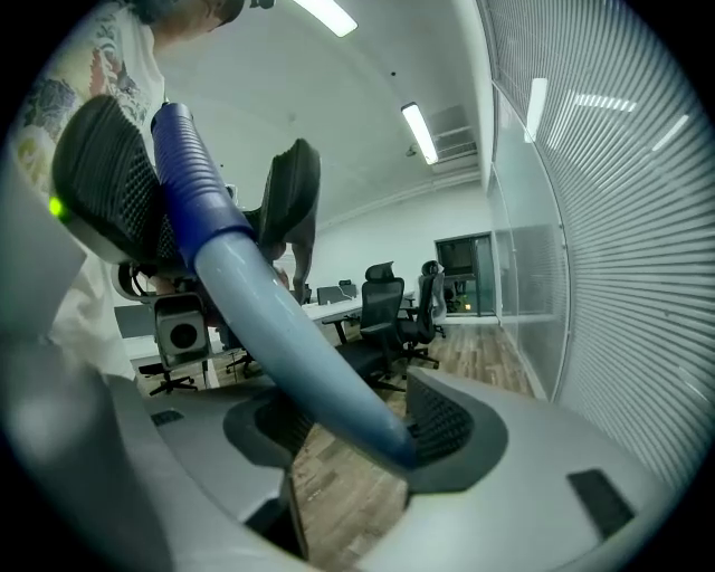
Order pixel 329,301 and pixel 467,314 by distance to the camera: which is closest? Pixel 329,301.
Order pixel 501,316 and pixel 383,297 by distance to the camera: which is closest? Pixel 383,297.
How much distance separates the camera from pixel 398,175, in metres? 3.50 metres.
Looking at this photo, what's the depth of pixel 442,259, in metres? 3.62 metres.
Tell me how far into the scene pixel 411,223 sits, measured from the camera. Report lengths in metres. 3.67 metres.
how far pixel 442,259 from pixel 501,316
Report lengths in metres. 1.73 metres.
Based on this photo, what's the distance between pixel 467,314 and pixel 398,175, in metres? 3.61 metres.
